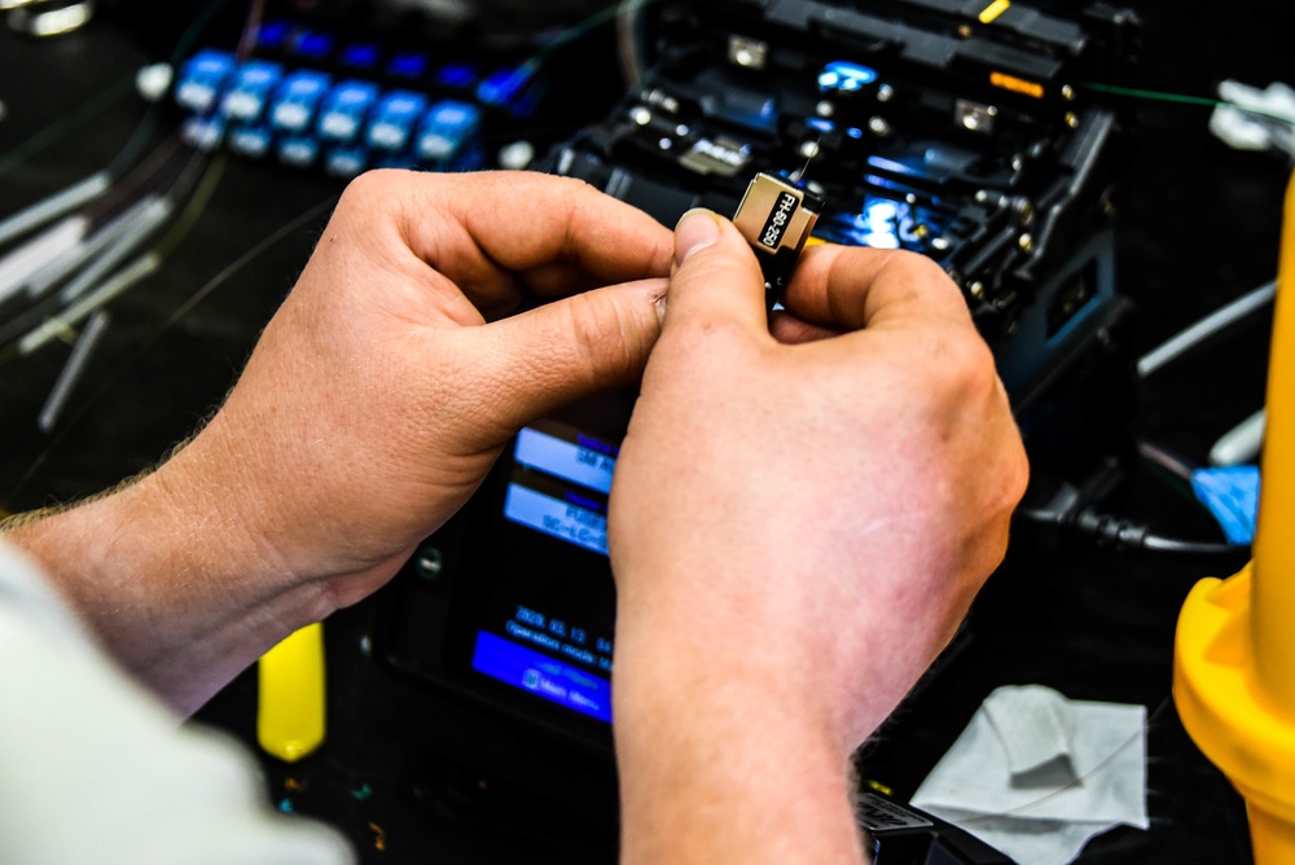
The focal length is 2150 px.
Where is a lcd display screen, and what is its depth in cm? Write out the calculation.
Location: (552, 572)
Edge pixels: (549, 699), (560, 422)
Apparent span = √((560 - 549)² + (699 - 422)²) = 277 px
Real span ≈ 9.0 cm
Depth = focal length · real span / apparent span = 2150 · 9.0 / 277 = 69.9 cm
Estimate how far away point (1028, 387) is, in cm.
70.3
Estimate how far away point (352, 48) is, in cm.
101.8
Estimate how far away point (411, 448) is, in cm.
61.8
